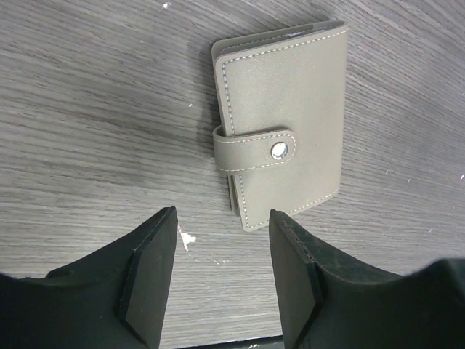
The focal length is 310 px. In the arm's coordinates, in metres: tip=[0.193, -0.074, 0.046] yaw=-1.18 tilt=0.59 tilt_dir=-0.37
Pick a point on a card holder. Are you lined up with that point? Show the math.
Card holder: at (280, 67)
Where the gripper would land: (194, 182)
Gap right in the picture: about 0.037 m
Gap up in the picture: about 0.064 m
Picture right, in the arm's axes = (cos(yaw), sin(yaw)) = (cos(-1.18), sin(-1.18)) = (0.381, -0.925)
Picture up, in the arm's axes = (-sin(yaw), cos(yaw)) = (0.925, 0.381)
Move = gap right * picture right + gap up * picture up = 0.037 * (0.381, -0.925) + 0.064 * (0.925, 0.381) = (0.073, -0.010) m
Target = tip + move = (0.193, -0.074) + (0.073, -0.010) = (0.266, -0.084) m
Distance to move = sqrt(0.073^2 + (-0.010)^2) = 0.074 m
Lined up (within 0.02 m)? 0.074 >= 0.02, so no
